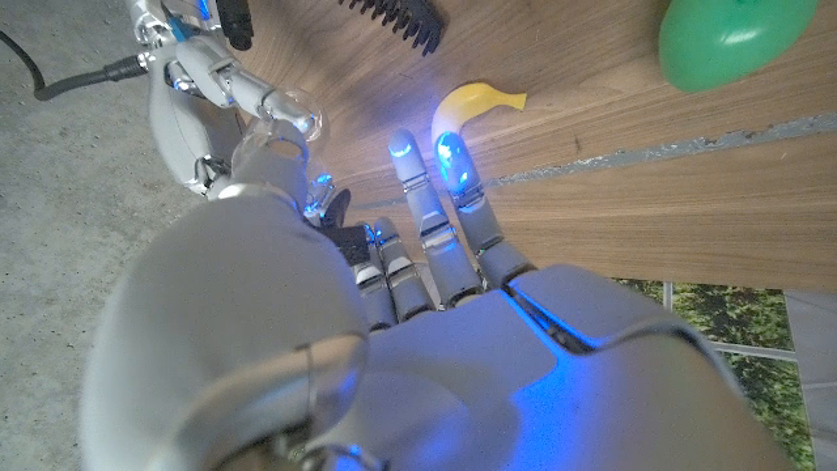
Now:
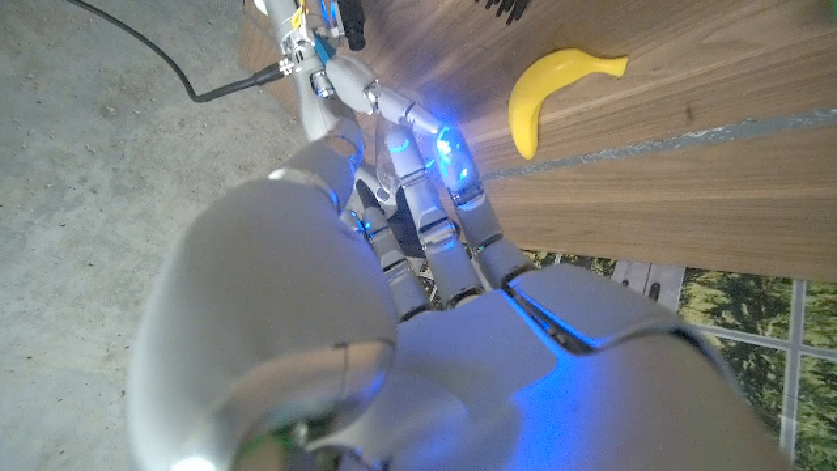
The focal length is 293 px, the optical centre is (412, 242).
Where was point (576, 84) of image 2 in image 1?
[487, 114]
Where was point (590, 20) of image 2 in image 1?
[494, 59]
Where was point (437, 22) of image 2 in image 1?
[360, 48]
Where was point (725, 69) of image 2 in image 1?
[598, 109]
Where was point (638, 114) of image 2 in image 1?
[539, 143]
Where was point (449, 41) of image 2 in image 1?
[373, 66]
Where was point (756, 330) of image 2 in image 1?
hidden
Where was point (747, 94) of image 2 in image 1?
[615, 130]
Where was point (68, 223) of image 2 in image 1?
out of view
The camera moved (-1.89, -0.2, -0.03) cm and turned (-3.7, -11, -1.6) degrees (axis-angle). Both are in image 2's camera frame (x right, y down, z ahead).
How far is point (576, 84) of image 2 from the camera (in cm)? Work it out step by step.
Same point in image 1: (487, 114)
Lens distortion: small, but non-square pixels can throw off triangulation
Depth ≈ 33.3 cm
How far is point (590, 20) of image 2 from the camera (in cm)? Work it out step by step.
Same point in image 1: (494, 59)
Lens distortion: small, but non-square pixels can throw off triangulation
Depth ≈ 27.5 cm
